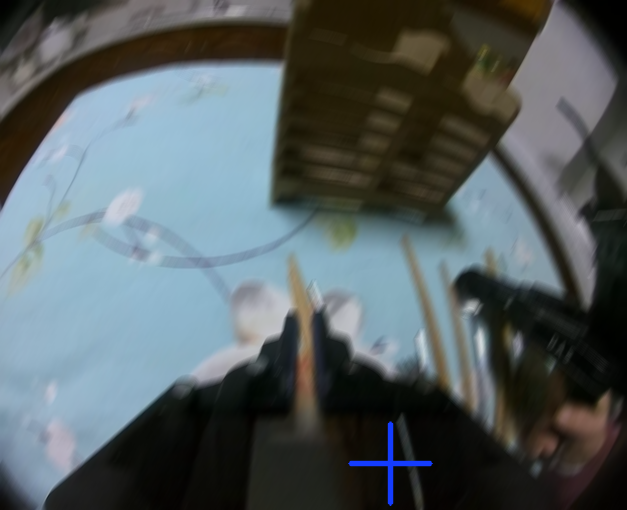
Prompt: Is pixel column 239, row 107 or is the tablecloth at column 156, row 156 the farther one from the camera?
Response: pixel column 239, row 107

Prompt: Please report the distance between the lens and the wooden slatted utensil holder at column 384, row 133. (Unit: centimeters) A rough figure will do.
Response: 12

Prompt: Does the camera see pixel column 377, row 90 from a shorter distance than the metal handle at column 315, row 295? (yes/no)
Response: Yes

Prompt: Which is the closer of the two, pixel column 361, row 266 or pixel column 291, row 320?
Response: pixel column 291, row 320

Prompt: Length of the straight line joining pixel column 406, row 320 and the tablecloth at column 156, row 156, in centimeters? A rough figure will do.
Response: 23

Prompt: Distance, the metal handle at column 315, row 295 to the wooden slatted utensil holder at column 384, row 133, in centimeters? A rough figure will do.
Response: 10

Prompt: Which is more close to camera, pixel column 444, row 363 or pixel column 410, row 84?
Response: pixel column 410, row 84

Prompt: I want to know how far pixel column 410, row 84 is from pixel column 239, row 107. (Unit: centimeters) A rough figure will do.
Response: 20

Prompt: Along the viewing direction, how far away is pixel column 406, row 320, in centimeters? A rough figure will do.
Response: 14

